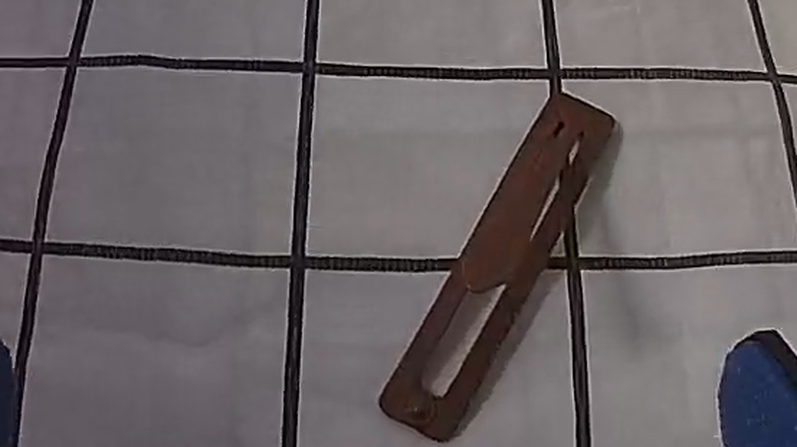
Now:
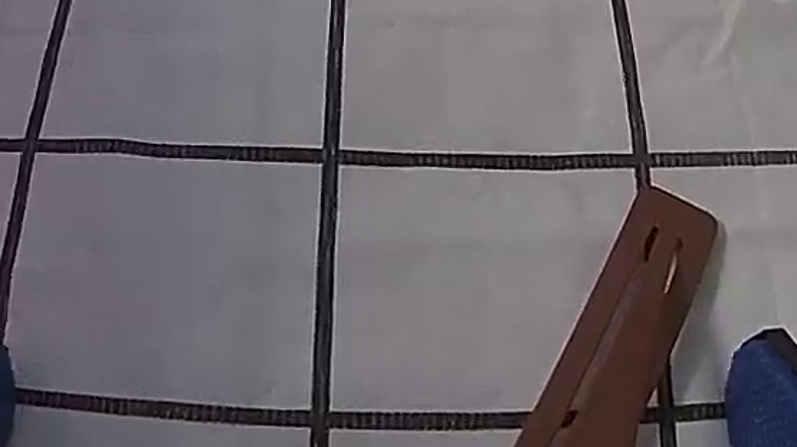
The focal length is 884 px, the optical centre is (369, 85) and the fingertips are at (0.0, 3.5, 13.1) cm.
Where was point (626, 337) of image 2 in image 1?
[534, 205]
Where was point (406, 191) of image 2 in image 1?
[367, 94]
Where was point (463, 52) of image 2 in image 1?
out of view
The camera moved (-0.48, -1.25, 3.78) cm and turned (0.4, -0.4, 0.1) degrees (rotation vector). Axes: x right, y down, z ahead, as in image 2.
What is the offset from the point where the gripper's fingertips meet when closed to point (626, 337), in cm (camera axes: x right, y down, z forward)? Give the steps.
In image 1: (534, 205)
Lens distortion: too large to triangulate
Depth by eye ≈ 11.3 cm
Right of the camera ≈ 3.5 cm
Down from the camera ≈ 3.4 cm
From the fingertips = (right, down, depth) - fingertips = (3.5, 3.4, 11.3) - (0.0, 3.5, 13.1) = (3.5, -0.1, -1.8) cm
Is that point where the fingertips would close? maybe
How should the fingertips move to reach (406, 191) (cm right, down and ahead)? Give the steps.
In image 1: (367, 94)
Lens distortion: small
With the camera's turn undone = (367, 94) rotated by (-0.4, 0.4, -0.1) degrees = (373, 100)
Disparity in y = 100 - 191 = -91 px
Pixels from centre = 100 - 85 = 15 px
Depth = (focal length * move down - pixels from centre * move ahead) / disparity = (884 * (-1.25) - 15 * 3.78) / (-91) = (-1105 - 56.7) / (-91) = -1161.7 / (-91) = 12.8 cm
Right of the camera = (x - centre x) * depth / focal length = (406 - 369) * 12.8 / 884 = 0.5 cm
Down from the camera = (y - centre y) * depth / focal length = (191 - 85) * 12.8 / 884 = 1.5 cm
From the fingertips = (right, down, depth) - fingertips = (0.5, 1.5, 12.8) - (0.0, 3.5, 13.1) = (0.5, -2.0, -0.3) cm
Is that point where the fingertips would close? no
